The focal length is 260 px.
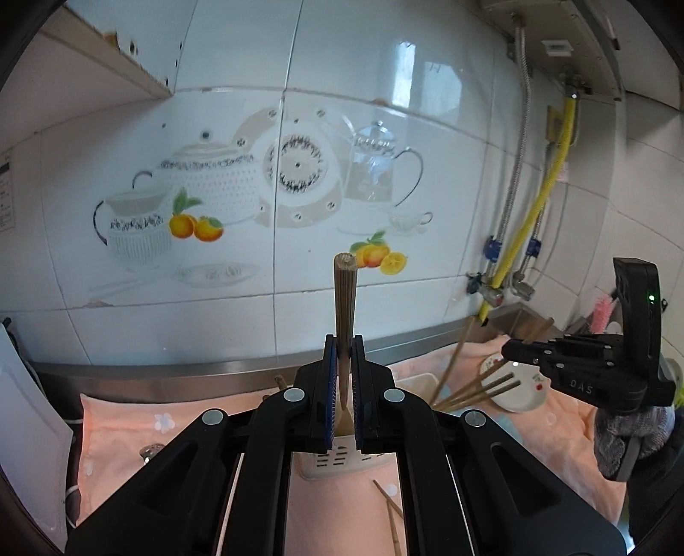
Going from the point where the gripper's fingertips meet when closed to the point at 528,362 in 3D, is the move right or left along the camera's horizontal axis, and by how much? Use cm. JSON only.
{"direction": "right", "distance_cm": 16.4}

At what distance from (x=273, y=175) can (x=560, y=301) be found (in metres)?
0.703

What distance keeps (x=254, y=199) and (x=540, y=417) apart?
0.662 metres

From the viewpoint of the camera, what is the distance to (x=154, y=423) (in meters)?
0.298

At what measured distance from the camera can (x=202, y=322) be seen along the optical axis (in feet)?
1.023

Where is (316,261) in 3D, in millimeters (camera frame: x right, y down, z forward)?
(-37, -19, 339)

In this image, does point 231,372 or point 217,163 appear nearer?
point 217,163

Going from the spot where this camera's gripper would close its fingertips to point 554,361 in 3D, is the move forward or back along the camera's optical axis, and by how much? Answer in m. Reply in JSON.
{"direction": "forward", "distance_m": 0.026}

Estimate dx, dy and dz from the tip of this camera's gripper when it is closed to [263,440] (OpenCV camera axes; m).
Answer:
(-0.022, 0.009, -0.072)

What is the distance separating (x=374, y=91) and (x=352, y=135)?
0.066m

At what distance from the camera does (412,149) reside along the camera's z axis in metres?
0.316

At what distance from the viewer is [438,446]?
0.180 ft

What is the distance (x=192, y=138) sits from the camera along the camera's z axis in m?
0.214

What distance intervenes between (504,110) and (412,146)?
0.229 meters

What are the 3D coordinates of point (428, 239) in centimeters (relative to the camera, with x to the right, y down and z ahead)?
(13.1, -5.8, 39.5)

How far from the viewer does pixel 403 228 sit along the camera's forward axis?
0.369 metres

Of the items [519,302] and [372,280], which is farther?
[519,302]

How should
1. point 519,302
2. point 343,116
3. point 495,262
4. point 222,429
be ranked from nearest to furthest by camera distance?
point 222,429 < point 343,116 < point 495,262 < point 519,302

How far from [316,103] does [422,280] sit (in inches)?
12.45

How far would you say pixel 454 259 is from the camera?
0.441 meters

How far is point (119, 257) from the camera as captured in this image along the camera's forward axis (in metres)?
0.229

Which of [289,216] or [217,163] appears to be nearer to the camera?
[217,163]

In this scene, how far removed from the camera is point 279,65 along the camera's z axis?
210 mm

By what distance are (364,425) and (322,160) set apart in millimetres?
279

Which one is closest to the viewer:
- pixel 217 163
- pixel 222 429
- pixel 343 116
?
pixel 222 429

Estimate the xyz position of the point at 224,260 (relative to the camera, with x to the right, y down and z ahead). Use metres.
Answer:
(-0.143, -0.019, 0.290)

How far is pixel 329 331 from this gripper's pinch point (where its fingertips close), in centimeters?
27.6
